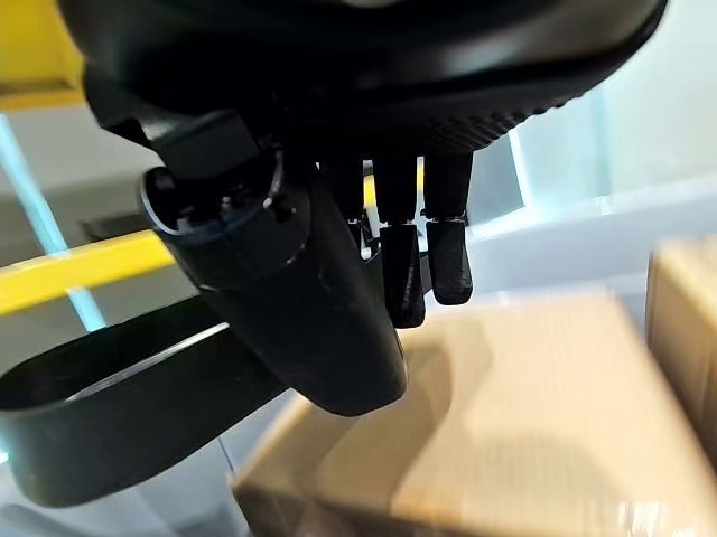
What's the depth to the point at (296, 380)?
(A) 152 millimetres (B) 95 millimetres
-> (B) 95 millimetres
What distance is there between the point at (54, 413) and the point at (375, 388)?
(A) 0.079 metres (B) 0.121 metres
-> (B) 0.121 metres
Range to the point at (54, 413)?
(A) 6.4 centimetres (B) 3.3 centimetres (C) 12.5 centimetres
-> (C) 12.5 centimetres
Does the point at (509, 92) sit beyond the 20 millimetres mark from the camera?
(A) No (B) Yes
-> (B) Yes
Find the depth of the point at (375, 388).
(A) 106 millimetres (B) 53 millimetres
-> (A) 106 millimetres
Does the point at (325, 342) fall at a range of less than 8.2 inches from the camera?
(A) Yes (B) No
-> (A) Yes
